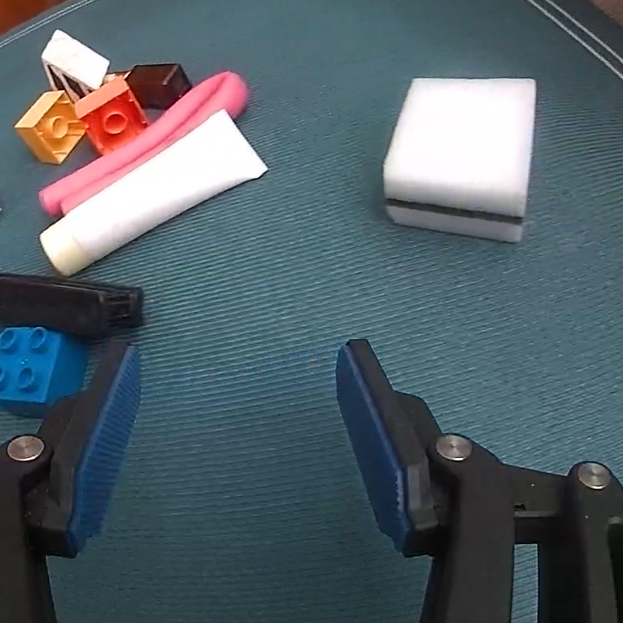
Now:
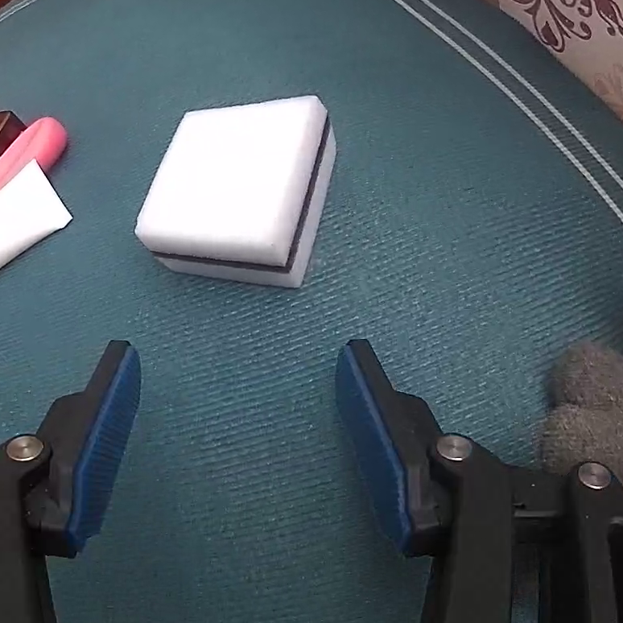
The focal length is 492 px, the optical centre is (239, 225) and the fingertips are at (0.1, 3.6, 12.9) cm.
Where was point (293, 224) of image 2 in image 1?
[526, 184]
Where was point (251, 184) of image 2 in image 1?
[493, 145]
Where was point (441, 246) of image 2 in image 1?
out of view
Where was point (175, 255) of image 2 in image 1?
[413, 204]
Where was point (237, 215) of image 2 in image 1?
[483, 170]
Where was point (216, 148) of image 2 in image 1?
[452, 112]
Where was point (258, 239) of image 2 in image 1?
[510, 190]
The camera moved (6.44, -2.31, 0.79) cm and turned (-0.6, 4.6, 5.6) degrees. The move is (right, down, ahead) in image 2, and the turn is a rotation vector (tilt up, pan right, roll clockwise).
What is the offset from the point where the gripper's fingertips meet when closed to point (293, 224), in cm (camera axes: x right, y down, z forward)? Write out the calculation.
In image 1: (526, 184)
Lens distortion: too large to triangulate
Depth ≈ 13.7 cm
Right of the camera = (x - centre x) · depth / focal length = (293 - 239) · 13.7 / 492 = 1.5 cm
Down from the camera = (y - centre y) · depth / focal length = (224 - 225) · 13.7 / 492 = 0.0 cm
From the fingertips = (right, down, depth) - fingertips = (1.5, 0.0, 13.7) - (0.1, 3.6, 12.9) = (1.4, -3.6, 0.8) cm
If I closed now, would that point be between the fingertips? no
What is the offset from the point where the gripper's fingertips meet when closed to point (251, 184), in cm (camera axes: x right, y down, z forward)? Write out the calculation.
In image 1: (493, 145)
Lens distortion: too large to triangulate
Depth ≈ 14.2 cm
Right of the camera = (x - centre x) · depth / focal length = (251 - 239) · 14.2 / 492 = 0.3 cm
Down from the camera = (y - centre y) · depth / focal length = (184 - 225) · 14.2 / 492 = -1.2 cm
From the fingertips = (right, down, depth) - fingertips = (0.3, -1.2, 14.2) - (0.1, 3.6, 12.9) = (0.2, -4.8, 1.3) cm
If I closed now, would that point be between the fingertips? no
